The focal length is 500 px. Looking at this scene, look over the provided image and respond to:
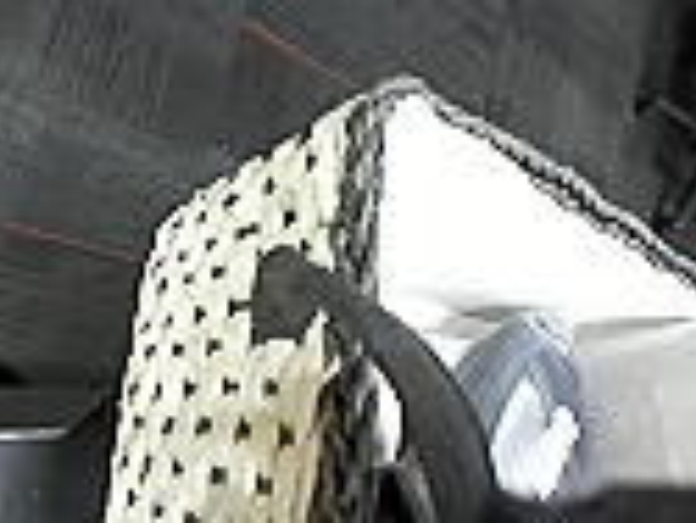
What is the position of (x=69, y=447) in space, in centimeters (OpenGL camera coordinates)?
(-25.7, -17.2, -44.2)

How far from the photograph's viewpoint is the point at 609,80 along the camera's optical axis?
5.209 feet

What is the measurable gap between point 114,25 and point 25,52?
131mm

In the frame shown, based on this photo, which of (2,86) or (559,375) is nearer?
(559,375)

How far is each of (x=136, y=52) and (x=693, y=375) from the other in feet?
2.568

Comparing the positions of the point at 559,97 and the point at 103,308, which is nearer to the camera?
the point at 103,308

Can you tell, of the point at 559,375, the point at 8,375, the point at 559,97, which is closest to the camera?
the point at 559,375

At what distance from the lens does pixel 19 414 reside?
17.68 inches

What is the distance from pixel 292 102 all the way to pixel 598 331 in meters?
0.664

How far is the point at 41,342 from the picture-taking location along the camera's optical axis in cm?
65.8

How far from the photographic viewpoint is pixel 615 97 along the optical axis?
63.32 inches

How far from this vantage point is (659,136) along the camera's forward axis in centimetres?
180.8

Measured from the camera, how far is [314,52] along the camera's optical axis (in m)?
0.932

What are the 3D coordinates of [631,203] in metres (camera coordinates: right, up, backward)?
(0.926, 0.190, -1.681)

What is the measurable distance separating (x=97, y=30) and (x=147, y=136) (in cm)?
15.8

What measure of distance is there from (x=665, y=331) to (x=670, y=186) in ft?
5.733

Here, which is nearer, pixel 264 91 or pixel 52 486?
pixel 52 486

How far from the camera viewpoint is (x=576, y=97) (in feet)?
4.829

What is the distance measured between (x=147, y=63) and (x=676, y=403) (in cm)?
77.2

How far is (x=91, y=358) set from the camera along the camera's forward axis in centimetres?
69.7

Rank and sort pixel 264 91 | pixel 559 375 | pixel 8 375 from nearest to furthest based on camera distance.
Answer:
pixel 559 375 → pixel 8 375 → pixel 264 91

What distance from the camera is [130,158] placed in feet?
2.395

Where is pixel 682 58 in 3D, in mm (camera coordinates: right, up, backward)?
(1224, 746, -1909)
